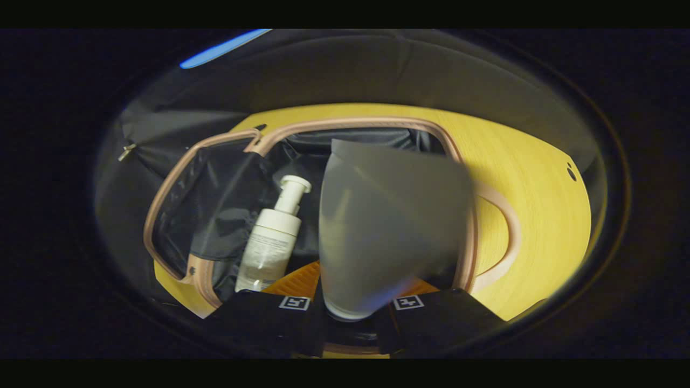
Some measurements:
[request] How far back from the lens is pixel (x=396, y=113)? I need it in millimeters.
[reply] Roughly 281 mm
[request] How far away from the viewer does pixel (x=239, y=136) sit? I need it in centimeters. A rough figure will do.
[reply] Roughly 26 cm
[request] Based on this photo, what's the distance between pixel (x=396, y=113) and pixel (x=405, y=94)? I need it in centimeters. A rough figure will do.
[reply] Roughly 7 cm
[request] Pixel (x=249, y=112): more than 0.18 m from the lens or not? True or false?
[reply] True
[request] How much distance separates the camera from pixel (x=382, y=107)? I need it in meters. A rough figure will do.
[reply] Roughly 0.30 m
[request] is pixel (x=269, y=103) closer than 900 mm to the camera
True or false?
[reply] True
